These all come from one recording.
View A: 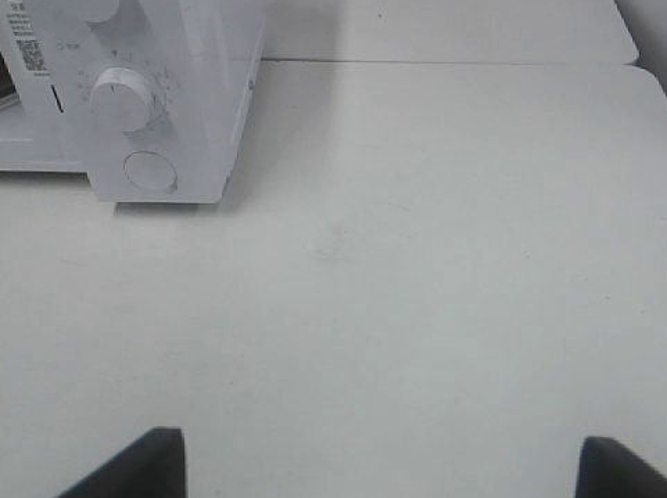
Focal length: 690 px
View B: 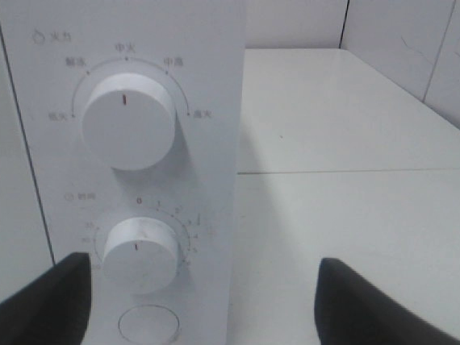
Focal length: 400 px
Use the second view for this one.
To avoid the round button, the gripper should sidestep right.
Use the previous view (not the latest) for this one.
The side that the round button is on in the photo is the left.
